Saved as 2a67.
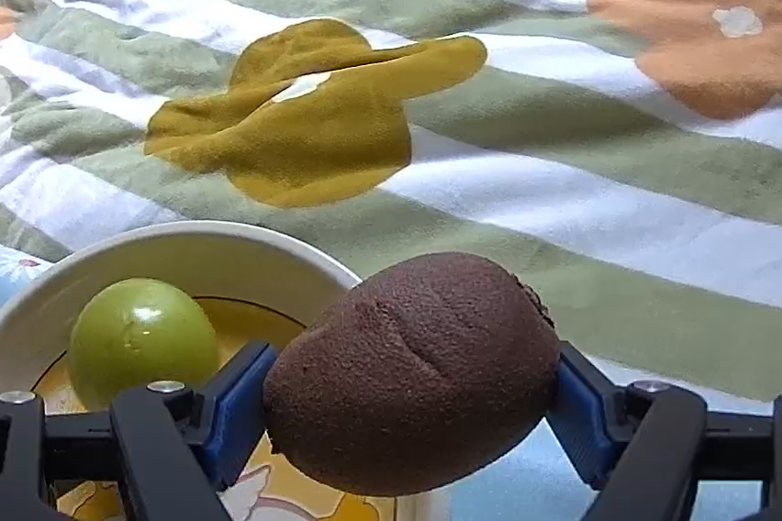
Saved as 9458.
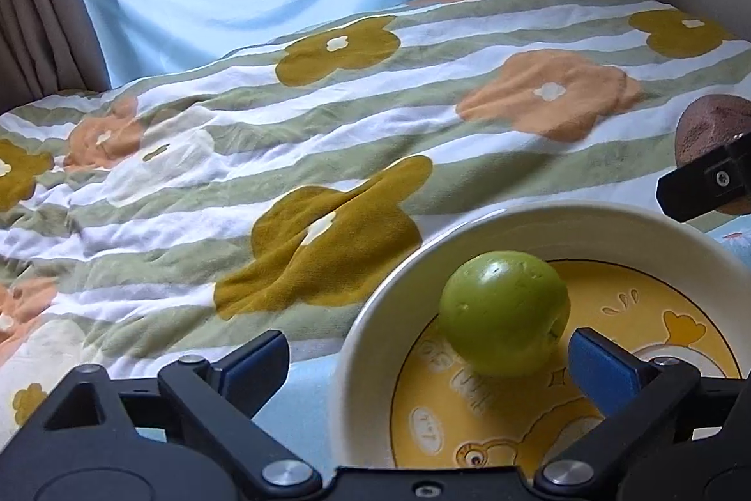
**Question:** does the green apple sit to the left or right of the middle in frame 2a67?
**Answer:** left

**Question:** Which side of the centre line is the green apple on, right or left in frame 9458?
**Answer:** right

